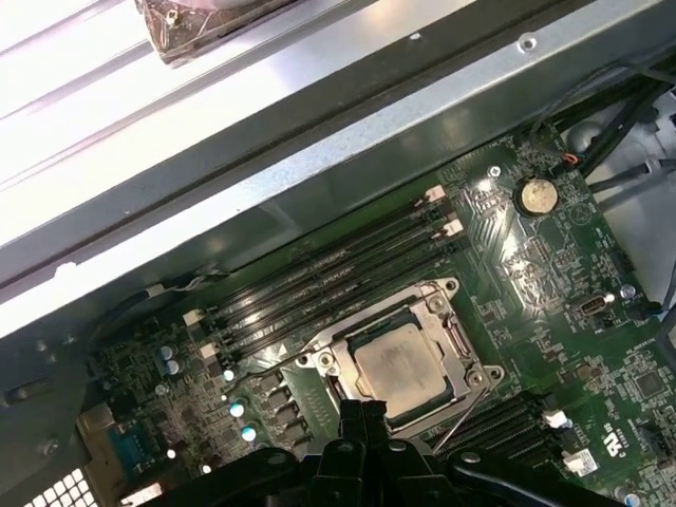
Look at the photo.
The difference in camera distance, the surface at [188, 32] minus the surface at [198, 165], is 172 mm.
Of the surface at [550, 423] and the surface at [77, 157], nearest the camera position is the surface at [550, 423].
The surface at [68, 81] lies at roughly 274 mm from the camera.
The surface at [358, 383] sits 232 mm from the camera.
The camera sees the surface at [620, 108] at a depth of 251 mm.
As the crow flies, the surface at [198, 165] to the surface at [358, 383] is 172 mm.
